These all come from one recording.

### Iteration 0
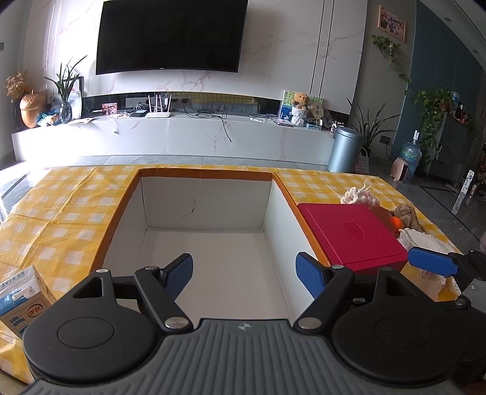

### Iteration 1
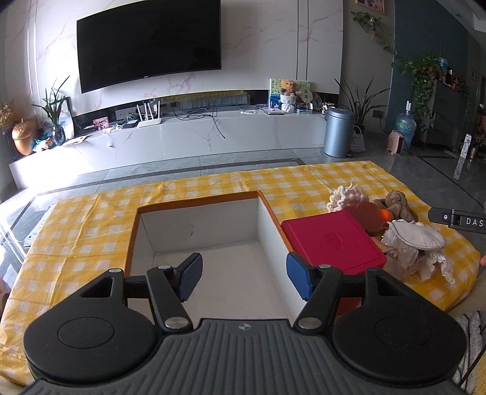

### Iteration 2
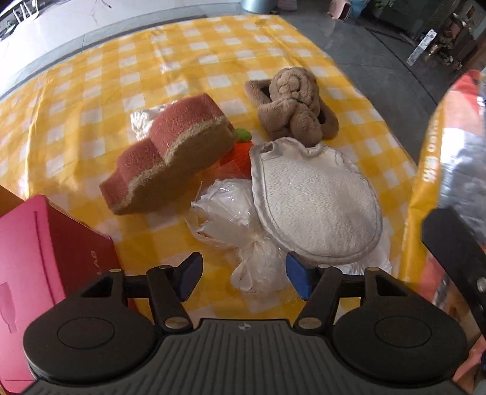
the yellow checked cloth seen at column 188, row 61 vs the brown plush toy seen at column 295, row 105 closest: the brown plush toy
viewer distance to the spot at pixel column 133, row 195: 0.158m
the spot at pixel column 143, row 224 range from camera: 0.209m
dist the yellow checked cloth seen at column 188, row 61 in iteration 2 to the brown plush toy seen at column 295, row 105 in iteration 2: 0.193m
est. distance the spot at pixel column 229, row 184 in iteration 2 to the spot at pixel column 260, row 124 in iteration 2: 0.108m
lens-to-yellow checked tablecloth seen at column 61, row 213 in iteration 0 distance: 0.354m
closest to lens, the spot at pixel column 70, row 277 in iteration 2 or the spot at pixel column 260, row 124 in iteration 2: the spot at pixel column 70, row 277 in iteration 2
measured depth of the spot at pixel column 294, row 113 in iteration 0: 1.777m
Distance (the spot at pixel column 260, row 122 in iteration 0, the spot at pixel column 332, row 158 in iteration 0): 0.673m
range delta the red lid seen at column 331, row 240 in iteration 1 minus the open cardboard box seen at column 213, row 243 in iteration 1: -0.136m
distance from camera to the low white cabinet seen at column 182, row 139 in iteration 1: 1.661m
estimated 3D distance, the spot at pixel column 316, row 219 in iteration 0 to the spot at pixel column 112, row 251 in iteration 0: 0.224m
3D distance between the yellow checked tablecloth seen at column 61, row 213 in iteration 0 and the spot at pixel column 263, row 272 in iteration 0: 0.411m
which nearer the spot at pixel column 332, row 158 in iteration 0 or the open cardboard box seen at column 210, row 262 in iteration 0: the open cardboard box seen at column 210, row 262 in iteration 0
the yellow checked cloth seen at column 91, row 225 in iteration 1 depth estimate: 0.469m
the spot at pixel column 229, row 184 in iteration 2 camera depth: 0.173m
